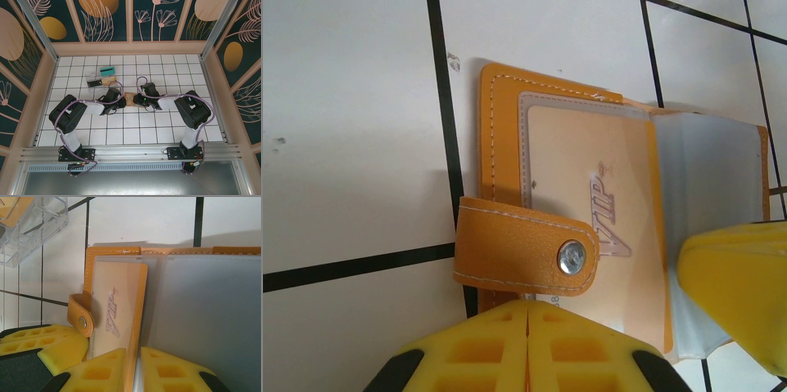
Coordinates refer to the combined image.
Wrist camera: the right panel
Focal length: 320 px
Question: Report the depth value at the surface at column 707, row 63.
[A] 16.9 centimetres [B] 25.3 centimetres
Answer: [A] 16.9 centimetres

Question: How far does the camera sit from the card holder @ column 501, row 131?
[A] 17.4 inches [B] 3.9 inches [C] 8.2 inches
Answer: [B] 3.9 inches

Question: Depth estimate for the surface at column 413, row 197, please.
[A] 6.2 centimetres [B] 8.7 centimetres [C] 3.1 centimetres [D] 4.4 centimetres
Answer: [B] 8.7 centimetres

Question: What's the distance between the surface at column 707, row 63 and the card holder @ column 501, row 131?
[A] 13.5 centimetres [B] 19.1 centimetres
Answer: [A] 13.5 centimetres

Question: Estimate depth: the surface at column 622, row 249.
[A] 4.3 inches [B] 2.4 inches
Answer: [A] 4.3 inches

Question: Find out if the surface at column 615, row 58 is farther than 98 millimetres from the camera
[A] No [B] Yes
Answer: [B] Yes

